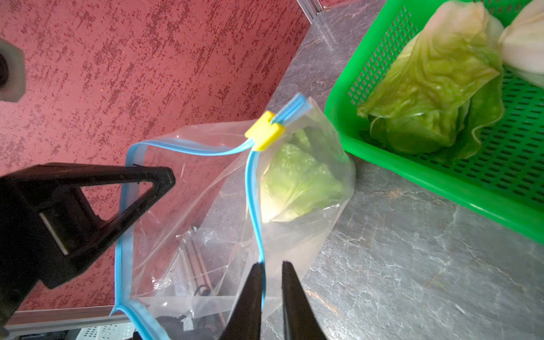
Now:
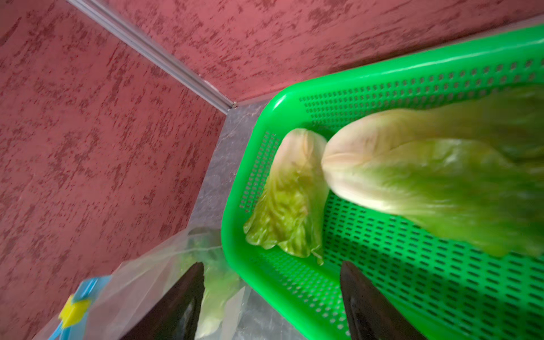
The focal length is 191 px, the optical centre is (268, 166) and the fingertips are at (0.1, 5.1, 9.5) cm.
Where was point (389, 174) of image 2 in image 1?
out of view
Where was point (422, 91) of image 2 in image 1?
out of view
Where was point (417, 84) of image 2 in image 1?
out of view
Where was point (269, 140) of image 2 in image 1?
[402, 20]
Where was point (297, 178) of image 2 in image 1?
[468, 45]
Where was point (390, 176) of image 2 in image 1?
out of view
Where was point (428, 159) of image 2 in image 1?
out of view
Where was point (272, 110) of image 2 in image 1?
out of view
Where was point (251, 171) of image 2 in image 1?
[371, 55]
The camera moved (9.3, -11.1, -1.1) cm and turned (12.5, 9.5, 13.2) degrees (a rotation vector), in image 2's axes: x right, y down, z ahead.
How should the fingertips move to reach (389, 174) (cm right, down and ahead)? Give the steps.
Match in image 1: out of view, so can't triangulate
Depth ~ 17.5 cm
Right of the camera ~ 11.2 cm
Down from the camera ~ 0.6 cm
From the fingertips = (right, down, depth) - fingertips = (11.2, 0.6, 17.5) - (0.1, 5.1, 9.5) = (11.1, -4.5, 8.0) cm
Is that point where the fingertips would close? no
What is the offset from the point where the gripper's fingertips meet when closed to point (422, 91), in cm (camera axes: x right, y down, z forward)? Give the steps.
Match in image 1: out of view, so can't triangulate
Depth ~ 20.4 cm
Right of the camera ~ 16.5 cm
Down from the camera ~ -7.5 cm
From the fingertips = (right, down, depth) - fingertips = (16.5, -7.5, 20.4) - (0.1, 5.1, 9.5) = (16.4, -12.6, 10.9) cm
Is that point where the fingertips would close? no
